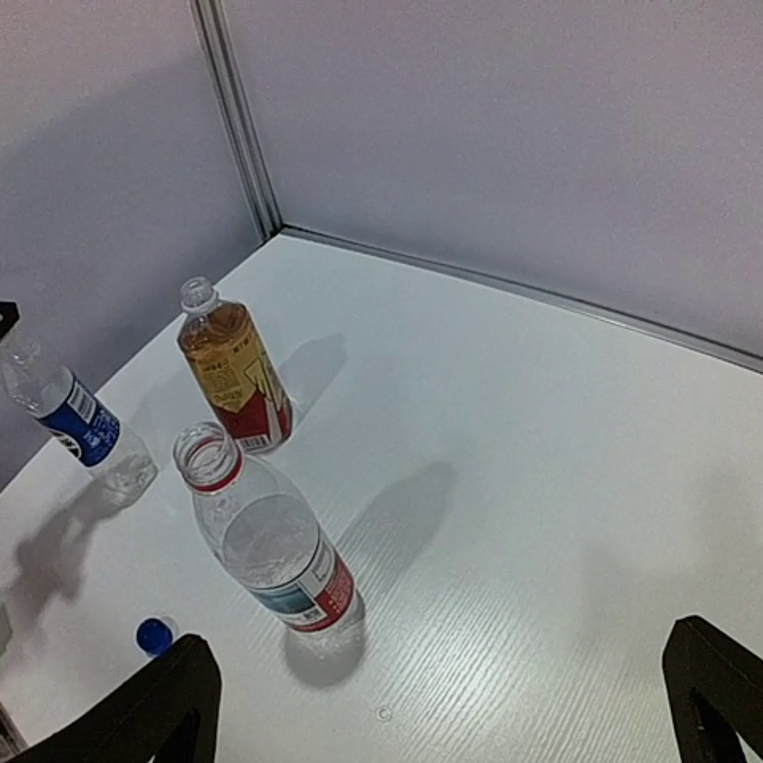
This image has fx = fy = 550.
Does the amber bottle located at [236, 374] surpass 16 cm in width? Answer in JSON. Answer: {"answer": false}
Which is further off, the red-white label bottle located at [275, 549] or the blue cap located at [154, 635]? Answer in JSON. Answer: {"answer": "blue cap"}
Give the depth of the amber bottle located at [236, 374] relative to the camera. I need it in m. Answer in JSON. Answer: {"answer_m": 0.486}
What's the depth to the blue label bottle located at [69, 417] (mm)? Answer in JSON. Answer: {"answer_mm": 427}
